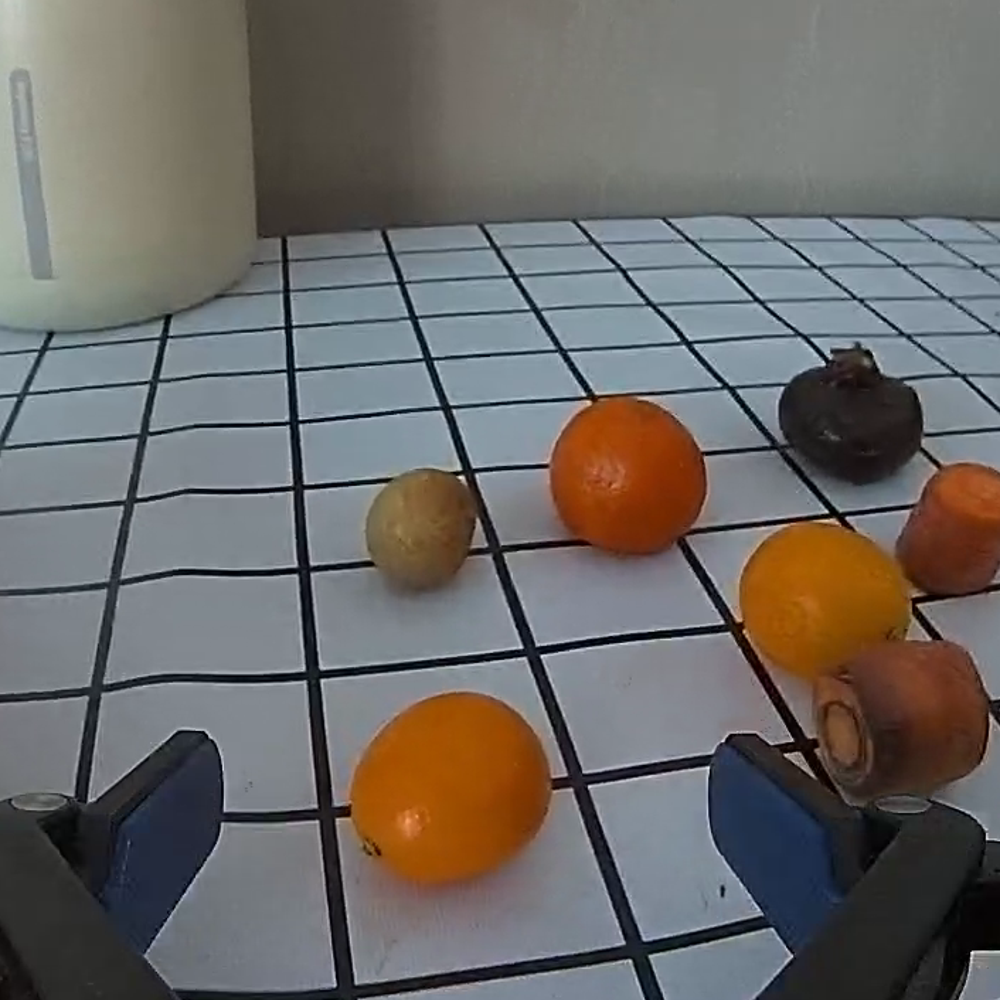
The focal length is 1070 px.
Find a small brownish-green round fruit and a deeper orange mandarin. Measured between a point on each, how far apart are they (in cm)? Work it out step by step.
Small brownish-green round fruit: at (419, 526), depth ≈ 24.2 cm
Deeper orange mandarin: at (628, 476), depth ≈ 25.2 cm
Offset in the image plane ≈ 5.0 cm
Depth offset = 25.2 - 24.2 = 1.0 cm
Distance = sqrt(offset in the image plane^2 + depth offset^2) = sqrt(5.0^2 + 1.0^2) = 5.1 cm
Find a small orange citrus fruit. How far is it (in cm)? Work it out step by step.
Pixel: (451, 788)
Edges: (382, 865), (520, 714)
Apparent size = sqrt((520 - 382)^2 + (865 - 714)^2) = 205 px
True size ≈ 3.4 cm
Distance = focal length * true size / apparent size = 1070 * 3.4 / 205 = 17.7 cm
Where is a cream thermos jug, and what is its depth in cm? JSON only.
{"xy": [94, 2], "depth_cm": 33.9}
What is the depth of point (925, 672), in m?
0.180
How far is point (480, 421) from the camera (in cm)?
33.2
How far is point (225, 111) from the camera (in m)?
0.394
